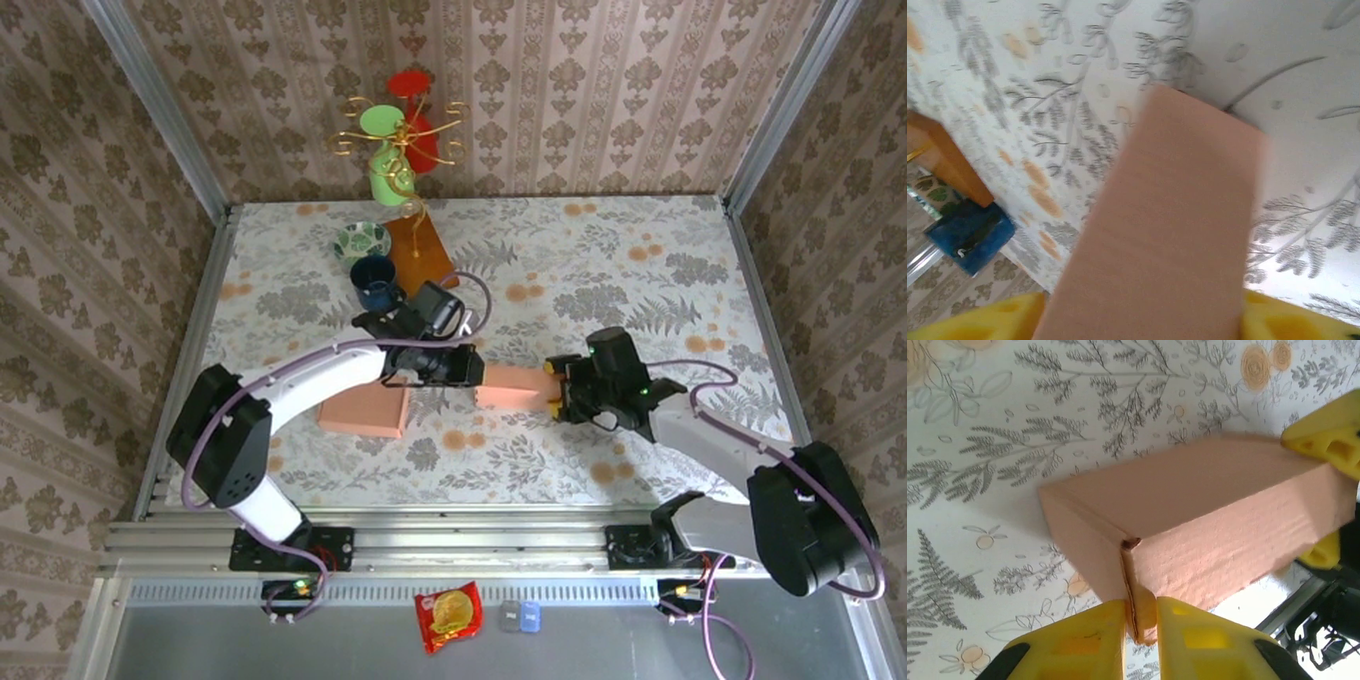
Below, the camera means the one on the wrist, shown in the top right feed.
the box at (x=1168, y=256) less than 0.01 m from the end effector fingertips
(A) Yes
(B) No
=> B
